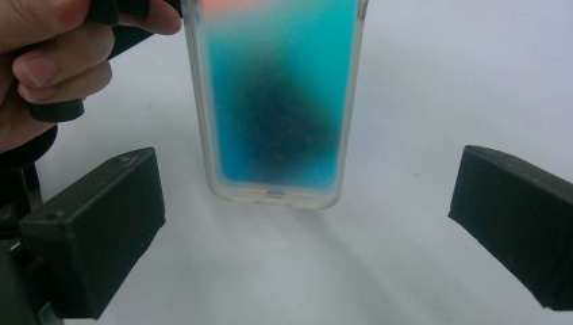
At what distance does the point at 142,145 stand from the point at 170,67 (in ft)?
0.41

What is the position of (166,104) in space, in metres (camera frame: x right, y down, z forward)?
(-0.129, -0.062, 0.317)

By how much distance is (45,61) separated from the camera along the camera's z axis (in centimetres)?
12.3

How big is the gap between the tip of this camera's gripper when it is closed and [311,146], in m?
0.03

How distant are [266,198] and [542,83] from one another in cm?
22.8

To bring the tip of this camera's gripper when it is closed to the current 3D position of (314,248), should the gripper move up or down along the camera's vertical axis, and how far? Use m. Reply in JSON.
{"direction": "down", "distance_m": 0.049}

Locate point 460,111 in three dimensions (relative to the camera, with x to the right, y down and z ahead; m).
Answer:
(0.133, -0.039, 0.223)

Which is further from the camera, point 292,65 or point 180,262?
point 180,262

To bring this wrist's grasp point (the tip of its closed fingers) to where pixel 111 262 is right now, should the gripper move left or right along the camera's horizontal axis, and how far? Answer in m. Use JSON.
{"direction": "left", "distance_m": 0.048}

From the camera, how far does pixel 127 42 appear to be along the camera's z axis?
43.0 cm

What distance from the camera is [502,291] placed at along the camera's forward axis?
0.15 metres

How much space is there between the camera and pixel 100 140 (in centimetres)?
31.0

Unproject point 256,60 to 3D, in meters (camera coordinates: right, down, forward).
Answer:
(-0.013, -0.043, 0.124)

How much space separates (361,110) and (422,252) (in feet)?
0.41

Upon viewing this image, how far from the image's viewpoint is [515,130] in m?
0.20

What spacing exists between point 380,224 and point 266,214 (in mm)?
78

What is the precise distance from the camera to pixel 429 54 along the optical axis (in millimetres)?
267

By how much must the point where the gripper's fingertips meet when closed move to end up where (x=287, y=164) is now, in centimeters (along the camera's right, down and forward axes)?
(-0.8, -0.5, 3.0)

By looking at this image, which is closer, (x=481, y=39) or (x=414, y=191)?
(x=414, y=191)

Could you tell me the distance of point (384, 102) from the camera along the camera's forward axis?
247 millimetres

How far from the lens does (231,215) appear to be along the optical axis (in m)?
0.22

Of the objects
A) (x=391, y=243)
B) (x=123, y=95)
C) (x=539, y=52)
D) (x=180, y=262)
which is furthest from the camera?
(x=123, y=95)

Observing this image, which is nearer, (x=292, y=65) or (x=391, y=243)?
(x=292, y=65)

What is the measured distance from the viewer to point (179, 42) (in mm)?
392

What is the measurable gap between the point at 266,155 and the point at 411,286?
109 millimetres

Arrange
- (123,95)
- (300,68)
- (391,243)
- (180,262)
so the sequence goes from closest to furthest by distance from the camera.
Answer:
(300,68) → (391,243) → (180,262) → (123,95)

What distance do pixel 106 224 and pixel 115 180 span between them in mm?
10
